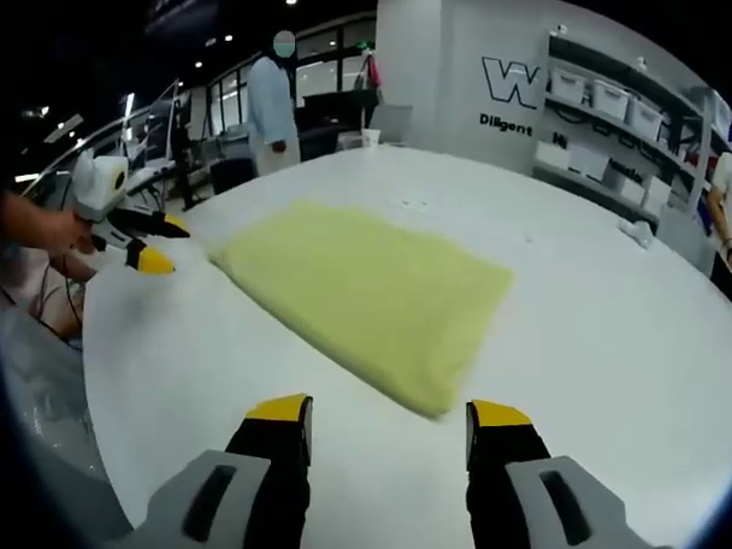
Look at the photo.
The distance between the lens and the garment located at (x=375, y=295) is 0.259m.
The distance between the lens and point (x=378, y=75) is 1.995m.
The range from the camera to point (x=456, y=194) is 0.515m.
The camera is separated from point (x=259, y=332) by 0.223m.
Comparing point (x=232, y=370) and point (x=196, y=248), the more distant object is point (x=196, y=248).
Comparing point (x=241, y=243) with point (x=366, y=80), the object at greater depth is point (x=366, y=80).
From the garment located at (x=375, y=295) to point (x=196, y=248) it is 0.319m.
